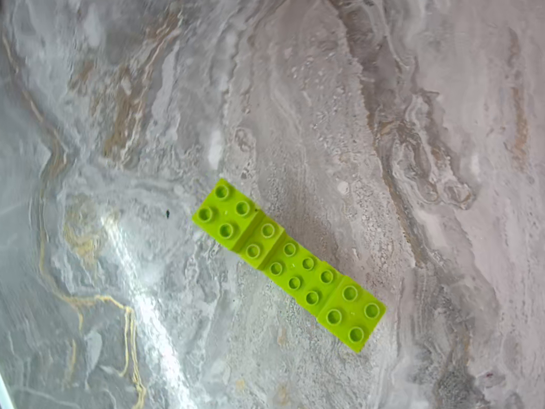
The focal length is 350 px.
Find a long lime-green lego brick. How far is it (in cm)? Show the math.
Pixel: (344, 309)
Edge pixels: (206, 197), (373, 331)
Span in pixels = √((373 − 206)² + (331 − 197)²) = 214 px
True span ≈ 12.8 cm
Depth = focal length × true span ÷ span in pixels = 350 × 12.8 ÷ 214 = 20.9 cm
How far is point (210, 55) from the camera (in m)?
0.313
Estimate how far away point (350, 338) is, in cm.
20.7
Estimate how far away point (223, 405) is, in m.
0.280
